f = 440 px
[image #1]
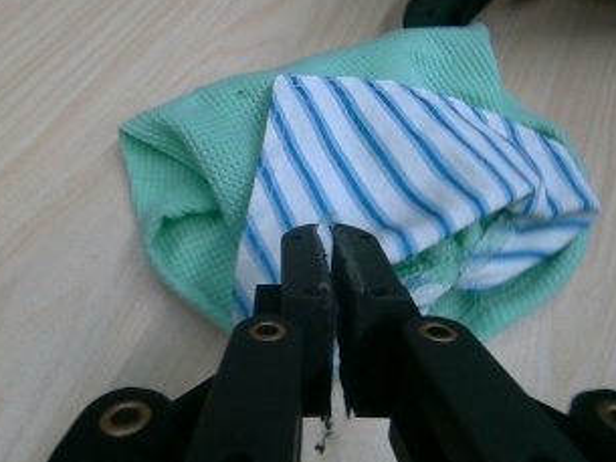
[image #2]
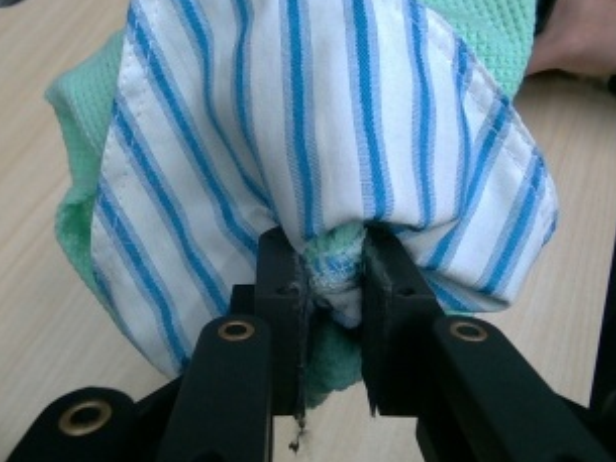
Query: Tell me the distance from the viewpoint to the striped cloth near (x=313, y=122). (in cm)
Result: The camera is 8.5 cm from the striped cloth near (x=313, y=122).
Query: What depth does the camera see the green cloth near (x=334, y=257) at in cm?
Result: I'd say 9.2 cm.
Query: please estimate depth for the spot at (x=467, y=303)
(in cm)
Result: 11.2 cm or so.
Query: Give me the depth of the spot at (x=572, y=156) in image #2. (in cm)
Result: It's about 35.3 cm away.
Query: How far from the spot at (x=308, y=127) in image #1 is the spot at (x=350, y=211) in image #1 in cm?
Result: Estimated: 3.9 cm.
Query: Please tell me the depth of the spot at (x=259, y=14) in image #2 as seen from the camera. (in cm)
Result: 8.6 cm.
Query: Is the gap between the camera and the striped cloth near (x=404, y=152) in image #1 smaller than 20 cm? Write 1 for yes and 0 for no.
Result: 1
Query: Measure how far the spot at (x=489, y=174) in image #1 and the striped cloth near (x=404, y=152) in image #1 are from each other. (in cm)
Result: My estimate is 3.1 cm.
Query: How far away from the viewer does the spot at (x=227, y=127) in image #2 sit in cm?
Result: Somewhere near 9.5 cm.
